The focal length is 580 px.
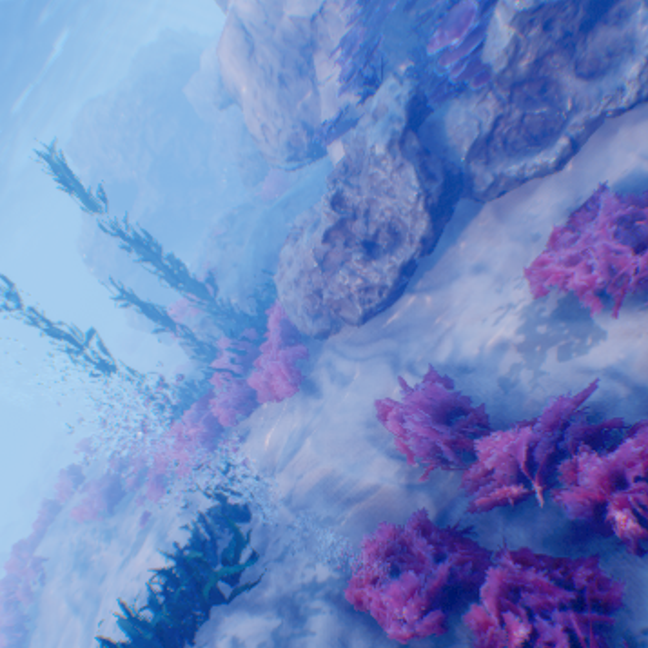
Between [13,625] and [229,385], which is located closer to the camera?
[229,385]

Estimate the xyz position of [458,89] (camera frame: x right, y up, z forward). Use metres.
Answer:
(1.90, 3.19, 8.75)

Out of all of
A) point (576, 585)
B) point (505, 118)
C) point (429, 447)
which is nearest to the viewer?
point (576, 585)

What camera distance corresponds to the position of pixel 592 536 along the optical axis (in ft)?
15.4

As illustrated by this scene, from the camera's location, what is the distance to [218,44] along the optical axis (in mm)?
14702

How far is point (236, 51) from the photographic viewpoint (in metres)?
14.0

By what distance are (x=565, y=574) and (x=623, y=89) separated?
18.6ft

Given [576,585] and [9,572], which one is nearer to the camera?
[576,585]

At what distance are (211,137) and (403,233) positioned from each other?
23.1 m

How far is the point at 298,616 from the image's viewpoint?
574cm

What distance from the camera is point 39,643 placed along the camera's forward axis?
1390 centimetres

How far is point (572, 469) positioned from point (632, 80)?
15.5ft

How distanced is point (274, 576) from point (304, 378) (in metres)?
4.28

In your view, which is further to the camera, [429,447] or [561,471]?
[429,447]

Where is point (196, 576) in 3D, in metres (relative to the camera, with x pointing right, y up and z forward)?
(-1.50, -2.99, 6.49)

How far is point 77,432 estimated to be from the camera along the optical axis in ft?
139

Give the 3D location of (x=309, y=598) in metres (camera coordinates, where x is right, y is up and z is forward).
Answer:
(-0.16, -2.96, 5.87)

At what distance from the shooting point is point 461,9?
333 inches

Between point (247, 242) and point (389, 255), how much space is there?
34.2 ft

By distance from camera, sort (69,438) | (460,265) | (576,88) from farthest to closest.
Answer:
(69,438) > (460,265) > (576,88)

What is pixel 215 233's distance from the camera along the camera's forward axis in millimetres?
22564

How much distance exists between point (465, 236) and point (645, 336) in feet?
12.7

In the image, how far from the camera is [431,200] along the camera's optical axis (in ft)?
28.3
